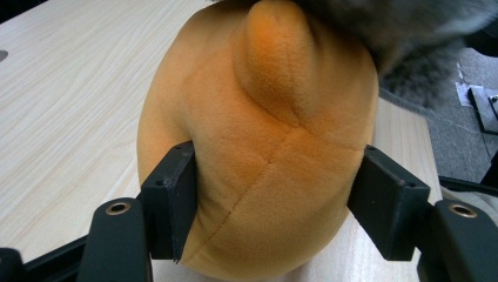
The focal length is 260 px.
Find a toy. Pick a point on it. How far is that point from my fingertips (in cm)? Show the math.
Where the fingertips would meet: pixel (272, 155), depth ≈ 11.2 cm
Toy: pixel (264, 146), depth ≈ 7.4 cm
Forward = object depth - fingertip depth = 7.4 - 11.2 = -3.8 cm
Right of the fingertips ≈ -0.6 cm
Down from the fingertips ≈ -0.5 cm
Straight-line distance = √(forward² + right² + down²) = √((-3.8)² + (-0.6)² + (-0.5)²) = 3.9 cm
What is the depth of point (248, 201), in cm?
7.7
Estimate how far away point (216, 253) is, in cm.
8.6
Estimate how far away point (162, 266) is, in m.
0.152
